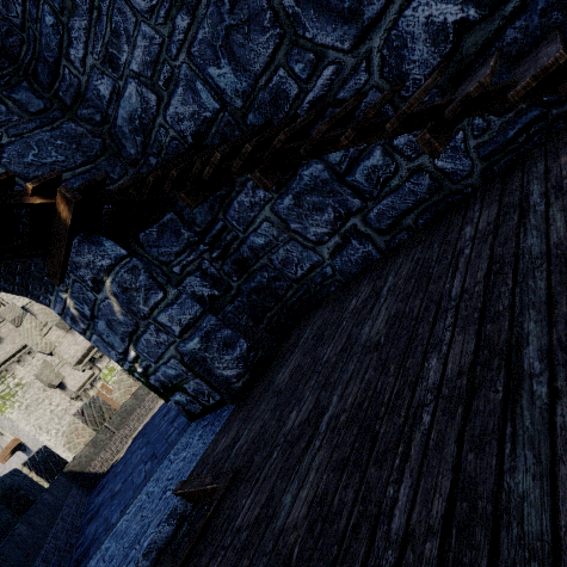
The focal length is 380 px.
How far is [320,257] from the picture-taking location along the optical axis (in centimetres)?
515

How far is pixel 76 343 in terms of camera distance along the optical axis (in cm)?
2150

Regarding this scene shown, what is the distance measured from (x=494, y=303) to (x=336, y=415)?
4.13 ft

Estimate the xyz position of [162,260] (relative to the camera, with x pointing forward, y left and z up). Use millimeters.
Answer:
(5378, 1611, 305)

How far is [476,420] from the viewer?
4.99ft

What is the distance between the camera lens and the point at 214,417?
5.65 metres

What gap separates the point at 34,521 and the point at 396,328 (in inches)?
306

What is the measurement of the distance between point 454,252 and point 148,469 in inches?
262

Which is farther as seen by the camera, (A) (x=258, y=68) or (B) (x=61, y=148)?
(B) (x=61, y=148)

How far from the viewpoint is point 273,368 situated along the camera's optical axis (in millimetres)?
4872

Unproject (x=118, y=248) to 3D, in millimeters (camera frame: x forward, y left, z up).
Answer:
(4871, 1981, 420)

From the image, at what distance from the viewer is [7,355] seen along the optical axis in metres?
34.1

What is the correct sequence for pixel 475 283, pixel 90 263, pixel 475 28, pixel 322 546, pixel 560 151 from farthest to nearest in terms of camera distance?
pixel 90 263, pixel 475 28, pixel 560 151, pixel 475 283, pixel 322 546

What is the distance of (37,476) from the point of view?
11.4 m

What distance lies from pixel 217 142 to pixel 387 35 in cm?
234

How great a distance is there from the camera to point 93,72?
5081 mm

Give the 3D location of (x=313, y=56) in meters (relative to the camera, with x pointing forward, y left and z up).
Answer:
(3.65, -0.30, 2.16)

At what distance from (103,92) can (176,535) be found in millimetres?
5360

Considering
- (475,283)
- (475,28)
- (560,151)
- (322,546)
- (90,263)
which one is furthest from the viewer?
(90,263)

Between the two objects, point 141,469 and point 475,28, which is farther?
point 141,469

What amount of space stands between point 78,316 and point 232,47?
434cm

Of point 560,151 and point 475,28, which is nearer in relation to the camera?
point 560,151

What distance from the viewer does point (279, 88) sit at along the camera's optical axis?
4010mm
